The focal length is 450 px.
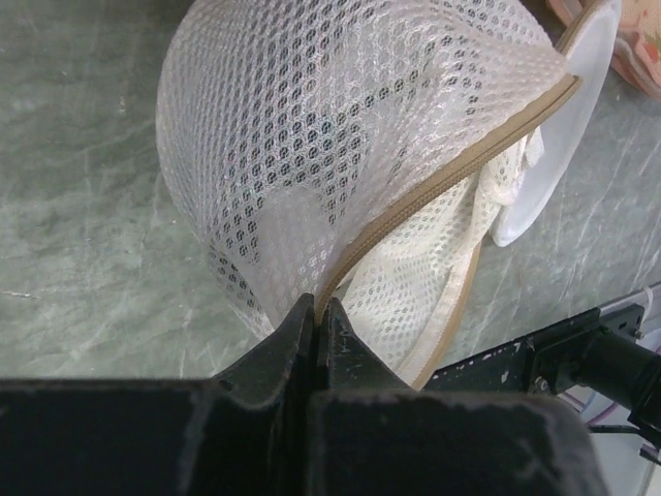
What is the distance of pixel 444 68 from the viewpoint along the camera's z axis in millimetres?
114

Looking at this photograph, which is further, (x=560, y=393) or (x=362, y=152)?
(x=560, y=393)

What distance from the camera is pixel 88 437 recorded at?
32mm

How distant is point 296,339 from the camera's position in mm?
101

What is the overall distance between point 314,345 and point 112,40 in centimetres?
16.3

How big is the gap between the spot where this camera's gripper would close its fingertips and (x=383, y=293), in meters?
0.066

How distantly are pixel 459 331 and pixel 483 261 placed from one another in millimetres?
60

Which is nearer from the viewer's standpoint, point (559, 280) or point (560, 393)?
point (559, 280)

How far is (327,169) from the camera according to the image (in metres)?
0.124

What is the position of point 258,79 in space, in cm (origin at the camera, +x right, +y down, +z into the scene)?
(-2.1, -5.0, 13.2)

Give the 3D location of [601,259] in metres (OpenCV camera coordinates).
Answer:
(0.275, 0.012, 0.442)

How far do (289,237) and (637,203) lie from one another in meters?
0.457

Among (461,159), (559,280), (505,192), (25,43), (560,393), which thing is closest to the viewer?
(461,159)

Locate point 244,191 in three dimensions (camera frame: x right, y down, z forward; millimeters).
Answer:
(-26, -17, 135)

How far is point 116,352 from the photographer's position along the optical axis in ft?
0.745

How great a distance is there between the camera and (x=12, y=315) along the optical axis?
0.199m

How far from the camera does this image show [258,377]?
0.080 meters

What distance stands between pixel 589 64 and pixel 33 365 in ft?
1.047

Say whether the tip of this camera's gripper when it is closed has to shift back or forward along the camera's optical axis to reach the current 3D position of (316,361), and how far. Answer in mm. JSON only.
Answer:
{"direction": "back", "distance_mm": 54}

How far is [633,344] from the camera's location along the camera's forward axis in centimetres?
43.2

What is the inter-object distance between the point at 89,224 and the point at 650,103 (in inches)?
18.50

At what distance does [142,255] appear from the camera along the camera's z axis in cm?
22.0

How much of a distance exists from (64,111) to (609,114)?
0.404 m

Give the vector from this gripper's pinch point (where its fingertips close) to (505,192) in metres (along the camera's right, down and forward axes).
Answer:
(0.085, -0.044, 0.059)

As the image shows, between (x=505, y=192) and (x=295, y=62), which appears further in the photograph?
(x=505, y=192)

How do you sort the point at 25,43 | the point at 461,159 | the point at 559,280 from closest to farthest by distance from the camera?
the point at 461,159
the point at 25,43
the point at 559,280

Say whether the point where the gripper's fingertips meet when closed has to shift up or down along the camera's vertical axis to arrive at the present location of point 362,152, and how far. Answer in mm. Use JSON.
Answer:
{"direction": "up", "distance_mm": 44}
